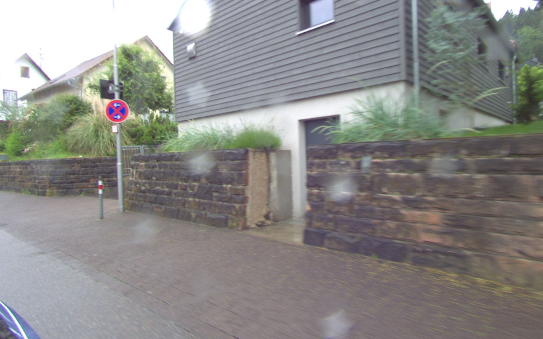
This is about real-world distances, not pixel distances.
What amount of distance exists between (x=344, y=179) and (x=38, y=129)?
61.6 feet

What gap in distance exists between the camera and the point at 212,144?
24.0 ft

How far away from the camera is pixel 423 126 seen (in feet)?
14.7

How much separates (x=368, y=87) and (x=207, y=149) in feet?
11.7

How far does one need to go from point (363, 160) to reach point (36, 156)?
1660 centimetres

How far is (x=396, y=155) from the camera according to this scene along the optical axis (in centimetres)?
407

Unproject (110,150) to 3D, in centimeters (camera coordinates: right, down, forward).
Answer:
(-679, -79, 1426)

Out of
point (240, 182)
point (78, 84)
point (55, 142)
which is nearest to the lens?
point (240, 182)

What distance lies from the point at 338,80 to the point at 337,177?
2.16 meters

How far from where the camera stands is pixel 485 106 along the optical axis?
9.28 m

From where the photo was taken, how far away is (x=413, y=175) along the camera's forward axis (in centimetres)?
386

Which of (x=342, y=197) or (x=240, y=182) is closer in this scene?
(x=342, y=197)

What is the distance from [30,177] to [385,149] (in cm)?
1596

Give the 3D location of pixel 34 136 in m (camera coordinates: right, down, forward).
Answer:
(-12.42, -1.67, 17.87)

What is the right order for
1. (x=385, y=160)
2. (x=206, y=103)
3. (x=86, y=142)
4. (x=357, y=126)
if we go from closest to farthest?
(x=385, y=160) → (x=357, y=126) → (x=206, y=103) → (x=86, y=142)

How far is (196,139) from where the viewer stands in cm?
784

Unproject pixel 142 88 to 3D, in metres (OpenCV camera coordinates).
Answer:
(-7.33, -4.48, 19.10)

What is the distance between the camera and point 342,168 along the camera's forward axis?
15.0 ft

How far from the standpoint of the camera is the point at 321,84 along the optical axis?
625 cm

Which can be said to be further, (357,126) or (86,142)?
(86,142)

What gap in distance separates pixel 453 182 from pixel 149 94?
18.4m

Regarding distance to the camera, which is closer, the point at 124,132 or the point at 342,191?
the point at 342,191

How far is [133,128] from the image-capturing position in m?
14.8
